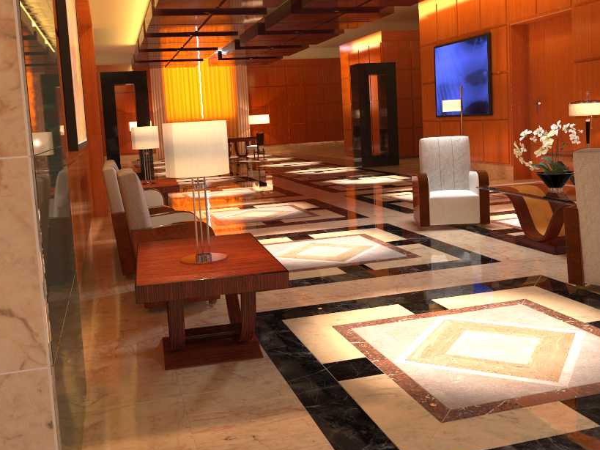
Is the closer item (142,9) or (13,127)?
(13,127)

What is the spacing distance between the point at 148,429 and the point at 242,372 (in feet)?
2.21

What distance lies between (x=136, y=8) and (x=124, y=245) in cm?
1184

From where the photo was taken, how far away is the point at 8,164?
174 cm

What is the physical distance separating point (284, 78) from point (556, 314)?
23.6 meters

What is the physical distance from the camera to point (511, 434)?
8.46 feet

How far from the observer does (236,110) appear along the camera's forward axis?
1028 inches

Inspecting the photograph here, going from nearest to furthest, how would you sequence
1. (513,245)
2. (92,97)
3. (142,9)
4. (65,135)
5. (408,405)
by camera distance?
(408,405)
(65,135)
(513,245)
(92,97)
(142,9)

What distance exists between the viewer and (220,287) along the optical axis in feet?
10.1

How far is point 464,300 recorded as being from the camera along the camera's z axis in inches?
172

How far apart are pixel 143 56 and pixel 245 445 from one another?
676 inches

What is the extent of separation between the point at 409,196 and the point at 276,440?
7.62m

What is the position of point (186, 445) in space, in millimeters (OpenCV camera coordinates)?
(-448, 867, 2602)

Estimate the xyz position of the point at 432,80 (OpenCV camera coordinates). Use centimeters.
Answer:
(279, -304, 1356)

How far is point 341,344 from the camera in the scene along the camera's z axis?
3.65 meters

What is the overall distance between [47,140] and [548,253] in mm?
4583

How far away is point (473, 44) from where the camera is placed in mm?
11847

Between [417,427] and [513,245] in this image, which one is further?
[513,245]

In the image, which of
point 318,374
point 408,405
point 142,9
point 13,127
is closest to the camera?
point 13,127

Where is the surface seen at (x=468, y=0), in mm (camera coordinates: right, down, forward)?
(3137, -4177, 11938)

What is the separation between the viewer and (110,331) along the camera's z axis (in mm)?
4077

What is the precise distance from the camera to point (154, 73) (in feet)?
81.8

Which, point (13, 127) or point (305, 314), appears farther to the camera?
point (305, 314)
